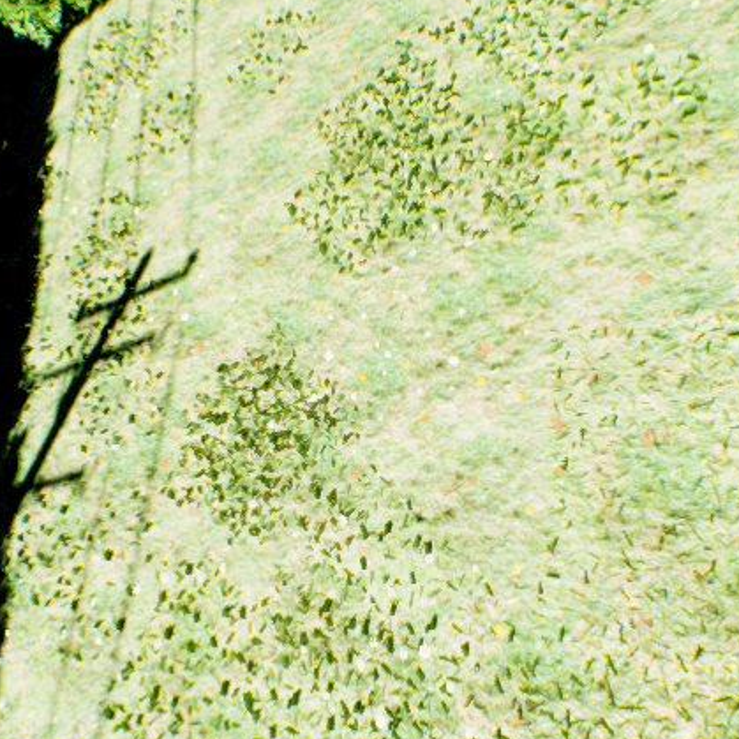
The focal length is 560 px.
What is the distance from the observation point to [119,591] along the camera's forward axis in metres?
5.42

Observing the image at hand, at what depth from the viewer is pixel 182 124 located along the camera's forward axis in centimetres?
835

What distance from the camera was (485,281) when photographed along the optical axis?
189 inches

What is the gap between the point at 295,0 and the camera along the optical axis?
27.1 ft

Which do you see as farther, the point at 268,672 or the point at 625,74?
the point at 625,74

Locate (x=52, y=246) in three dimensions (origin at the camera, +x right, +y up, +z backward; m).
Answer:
(-4.76, 1.80, -8.97)

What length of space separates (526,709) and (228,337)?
4479 millimetres

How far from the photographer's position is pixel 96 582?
18.4 ft

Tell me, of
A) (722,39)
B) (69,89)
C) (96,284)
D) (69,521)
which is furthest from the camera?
(69,89)

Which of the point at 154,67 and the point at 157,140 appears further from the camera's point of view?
the point at 154,67

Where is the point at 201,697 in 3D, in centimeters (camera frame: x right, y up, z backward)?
(-138, -272, -448)

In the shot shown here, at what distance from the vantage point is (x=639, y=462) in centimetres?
359

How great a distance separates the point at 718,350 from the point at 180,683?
4.91m

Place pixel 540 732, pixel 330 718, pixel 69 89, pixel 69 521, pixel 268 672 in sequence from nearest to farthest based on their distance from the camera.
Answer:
pixel 540 732, pixel 330 718, pixel 268 672, pixel 69 521, pixel 69 89

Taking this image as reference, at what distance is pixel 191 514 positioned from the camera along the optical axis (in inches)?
211

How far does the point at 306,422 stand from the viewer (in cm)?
513

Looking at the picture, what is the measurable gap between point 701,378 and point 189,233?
234 inches

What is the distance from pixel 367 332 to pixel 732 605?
3.45 metres

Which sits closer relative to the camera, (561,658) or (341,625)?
(561,658)

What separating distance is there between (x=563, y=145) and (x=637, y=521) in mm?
3185

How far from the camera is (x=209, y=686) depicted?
4445 millimetres

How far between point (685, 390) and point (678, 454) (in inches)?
17.5

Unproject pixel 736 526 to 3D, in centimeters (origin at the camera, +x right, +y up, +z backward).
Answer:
(218, -94, -318)
